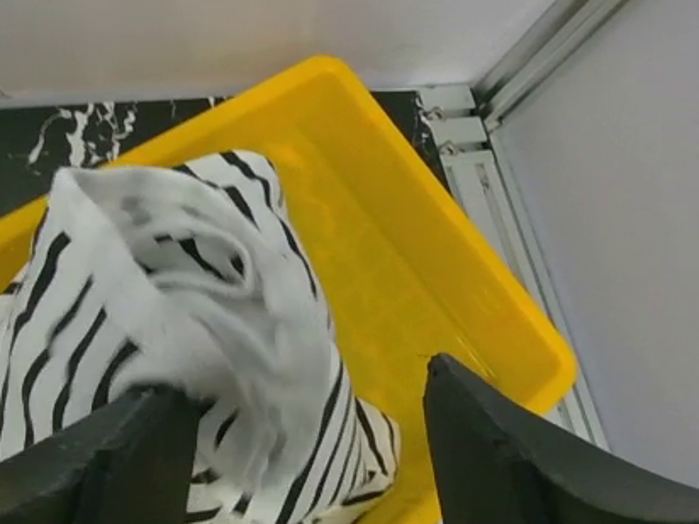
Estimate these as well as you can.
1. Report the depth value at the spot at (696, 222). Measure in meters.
0.428
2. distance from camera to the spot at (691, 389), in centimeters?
45.0
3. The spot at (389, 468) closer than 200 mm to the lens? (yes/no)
No.
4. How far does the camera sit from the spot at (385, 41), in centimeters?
46.1
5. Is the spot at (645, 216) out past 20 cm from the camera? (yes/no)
Yes.
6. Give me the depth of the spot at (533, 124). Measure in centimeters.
53.8
